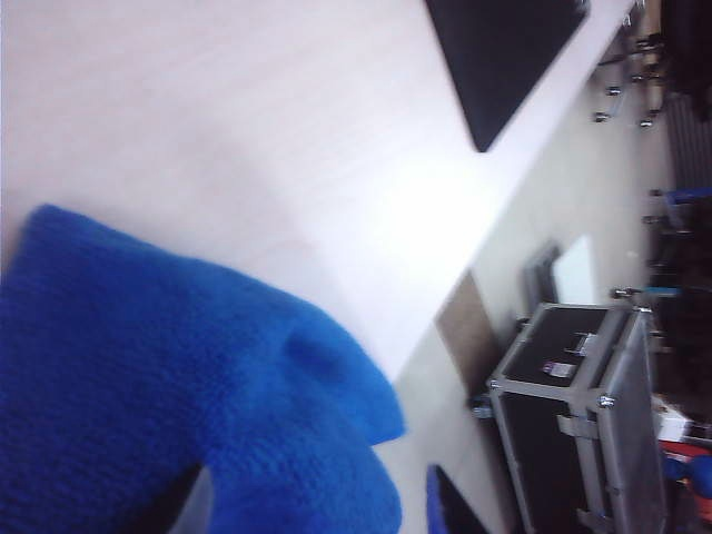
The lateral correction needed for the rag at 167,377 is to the left.
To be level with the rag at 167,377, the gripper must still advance 2.9cm.
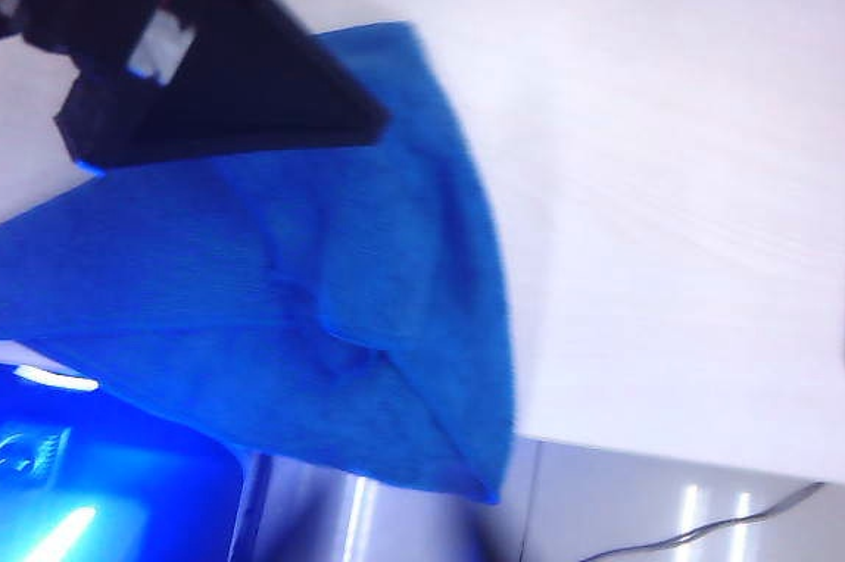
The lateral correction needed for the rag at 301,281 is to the left.
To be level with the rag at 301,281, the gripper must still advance 15.3cm.
